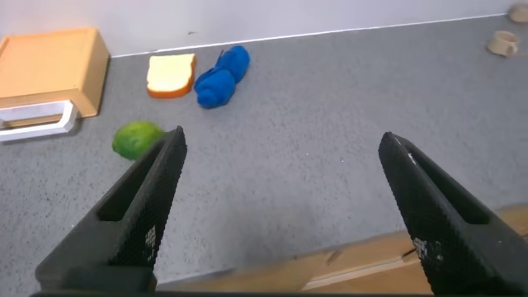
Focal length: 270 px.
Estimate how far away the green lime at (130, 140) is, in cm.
45.6
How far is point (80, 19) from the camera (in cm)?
59.2
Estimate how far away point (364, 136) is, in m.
0.531
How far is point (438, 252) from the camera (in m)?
0.082
